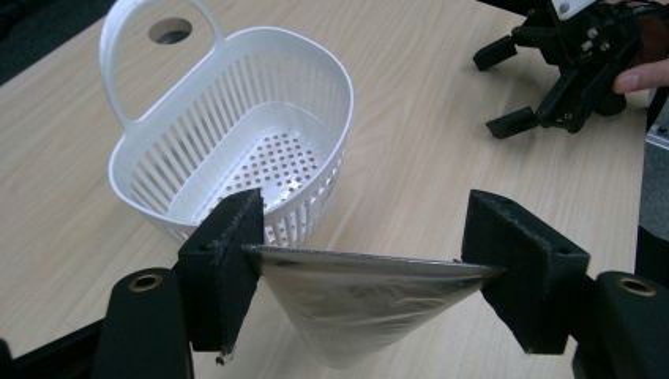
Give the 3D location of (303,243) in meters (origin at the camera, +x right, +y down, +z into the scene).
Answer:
(-0.025, 0.044, 0.276)

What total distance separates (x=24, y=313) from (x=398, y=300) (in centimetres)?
29.2

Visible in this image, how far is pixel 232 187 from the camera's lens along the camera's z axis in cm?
29.5

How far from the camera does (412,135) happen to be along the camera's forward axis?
0.335 m

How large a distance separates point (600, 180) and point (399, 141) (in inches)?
7.45

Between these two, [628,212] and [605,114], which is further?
[605,114]

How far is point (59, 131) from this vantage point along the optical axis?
1.055 ft

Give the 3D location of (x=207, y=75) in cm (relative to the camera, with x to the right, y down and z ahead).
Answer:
(-8.8, -8.0, 23.7)

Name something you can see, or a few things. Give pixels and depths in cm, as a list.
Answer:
- silvery tube (355, 305): 8.6 cm
- basket (239, 158): 30.7 cm

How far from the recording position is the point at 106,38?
0.166m

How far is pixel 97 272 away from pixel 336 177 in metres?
0.197

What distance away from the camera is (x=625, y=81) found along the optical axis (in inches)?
10.87

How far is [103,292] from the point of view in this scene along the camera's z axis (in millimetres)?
251

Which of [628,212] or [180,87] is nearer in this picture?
[180,87]

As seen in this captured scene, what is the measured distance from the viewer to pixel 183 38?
41.5 cm

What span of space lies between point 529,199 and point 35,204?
425 mm

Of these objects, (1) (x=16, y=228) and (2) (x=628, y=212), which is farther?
(2) (x=628, y=212)

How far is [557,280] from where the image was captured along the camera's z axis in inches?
2.64
